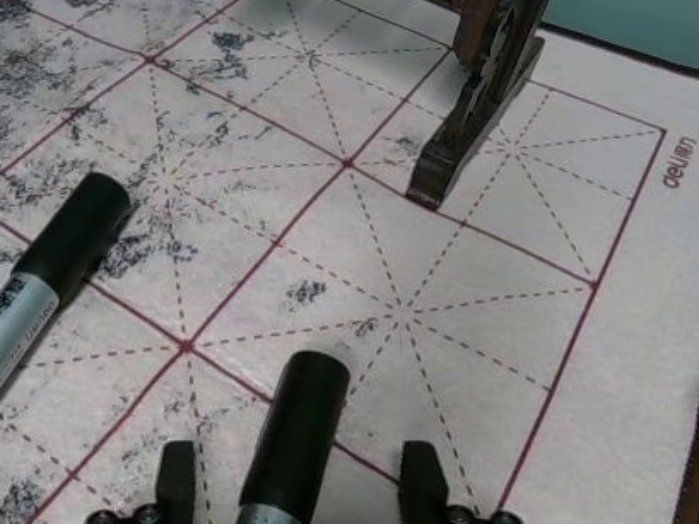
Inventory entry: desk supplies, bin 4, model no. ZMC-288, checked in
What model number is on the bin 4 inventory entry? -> The model number listed for bin 4 is ZMC-288.
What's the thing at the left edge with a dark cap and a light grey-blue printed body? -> A capped marker
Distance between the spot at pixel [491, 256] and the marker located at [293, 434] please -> about 0.104 m
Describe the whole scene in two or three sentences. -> A white sheet printed with a red grid and dashed guide lines covers the work surface, with dark smudges mostly toward the left. Two black-capped markers lie on it, one at the left and one at the bottom centre between two black gripper fingers. A dark, wood-like foot or stand rests on the sheet near the top.
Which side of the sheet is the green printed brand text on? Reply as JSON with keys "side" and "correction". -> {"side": "right", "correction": "the printed text is reddish, not green"}
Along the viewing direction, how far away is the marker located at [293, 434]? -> about 0.176 m
